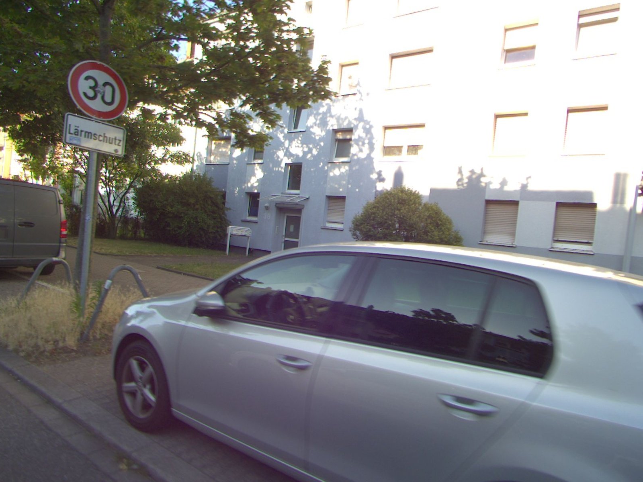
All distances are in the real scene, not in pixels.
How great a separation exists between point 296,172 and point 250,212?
304 centimetres

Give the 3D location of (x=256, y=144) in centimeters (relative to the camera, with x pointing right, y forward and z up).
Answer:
(-108, 682, 157)

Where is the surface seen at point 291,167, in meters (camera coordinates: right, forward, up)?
(-1.42, 19.59, 3.45)

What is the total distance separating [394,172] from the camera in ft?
50.3

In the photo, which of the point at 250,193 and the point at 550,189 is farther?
the point at 250,193

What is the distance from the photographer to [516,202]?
12459 mm

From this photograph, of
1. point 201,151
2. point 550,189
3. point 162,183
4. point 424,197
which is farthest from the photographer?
point 201,151

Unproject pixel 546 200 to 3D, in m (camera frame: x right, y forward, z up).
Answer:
(6.85, 11.70, 1.20)

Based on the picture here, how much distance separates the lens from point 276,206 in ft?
61.9

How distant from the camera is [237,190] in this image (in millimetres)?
20546

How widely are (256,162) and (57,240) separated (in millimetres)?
12694

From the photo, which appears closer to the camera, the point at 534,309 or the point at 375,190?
the point at 534,309

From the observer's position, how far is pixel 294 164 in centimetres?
1849

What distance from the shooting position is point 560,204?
11.7m

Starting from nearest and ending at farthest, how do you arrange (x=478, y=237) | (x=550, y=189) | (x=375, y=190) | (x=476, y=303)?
1. (x=476, y=303)
2. (x=550, y=189)
3. (x=478, y=237)
4. (x=375, y=190)

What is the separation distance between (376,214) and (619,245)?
270 inches

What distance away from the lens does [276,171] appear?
1901 centimetres

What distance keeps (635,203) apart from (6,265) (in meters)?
13.6

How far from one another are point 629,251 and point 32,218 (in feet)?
43.2

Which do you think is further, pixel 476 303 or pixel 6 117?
pixel 6 117

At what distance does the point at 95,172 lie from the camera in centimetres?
1976

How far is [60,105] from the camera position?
11093 mm

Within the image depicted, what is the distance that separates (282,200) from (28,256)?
11422mm
